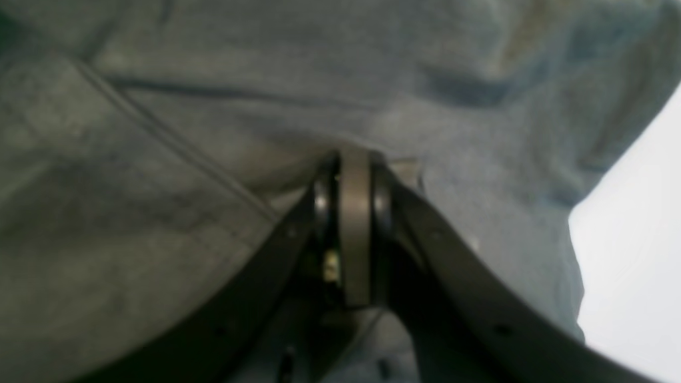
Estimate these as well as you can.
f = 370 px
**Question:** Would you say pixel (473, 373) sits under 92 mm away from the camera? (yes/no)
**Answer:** Yes

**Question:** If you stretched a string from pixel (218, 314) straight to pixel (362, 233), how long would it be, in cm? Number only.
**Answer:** 4.2

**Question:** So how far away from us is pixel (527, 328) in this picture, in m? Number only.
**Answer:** 0.056

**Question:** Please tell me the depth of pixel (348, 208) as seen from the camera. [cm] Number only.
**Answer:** 9.2

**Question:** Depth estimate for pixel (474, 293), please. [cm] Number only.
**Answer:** 6.4

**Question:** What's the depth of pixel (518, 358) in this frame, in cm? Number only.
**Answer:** 5.1

